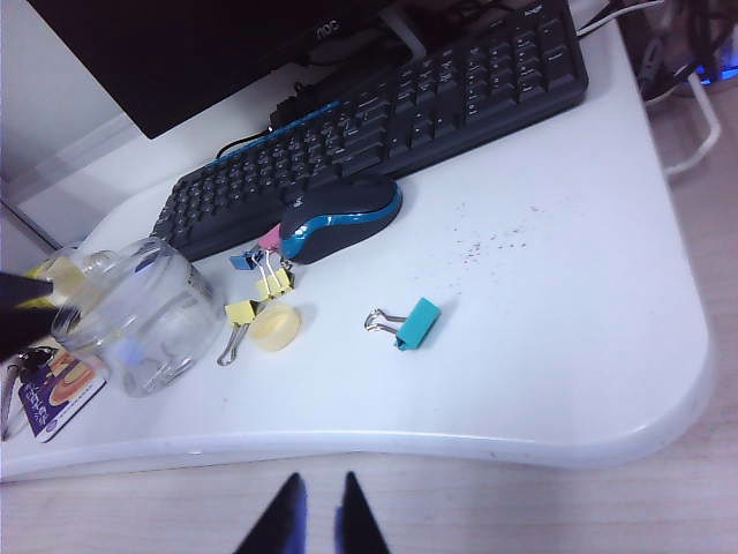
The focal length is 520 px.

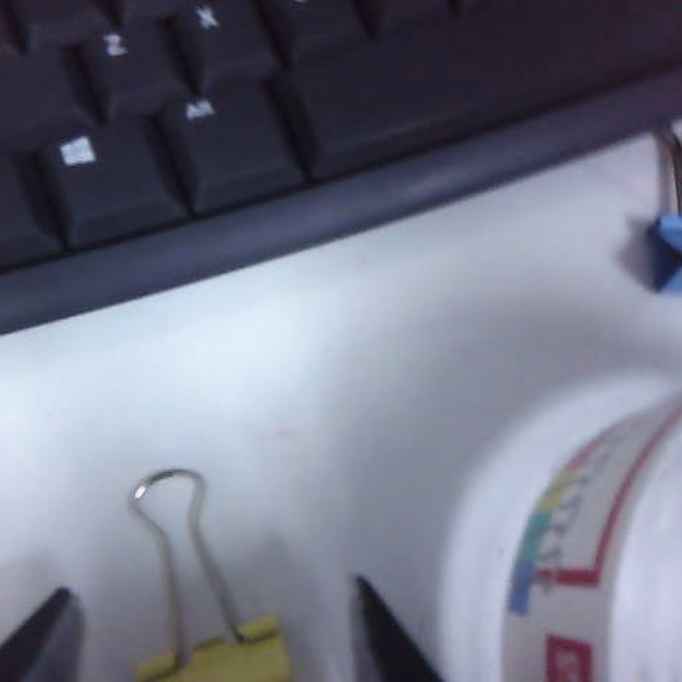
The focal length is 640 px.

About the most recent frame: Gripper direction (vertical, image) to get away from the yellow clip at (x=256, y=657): up.
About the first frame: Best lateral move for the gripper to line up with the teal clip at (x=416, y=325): right.
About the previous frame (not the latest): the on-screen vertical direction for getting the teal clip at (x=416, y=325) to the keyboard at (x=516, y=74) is up
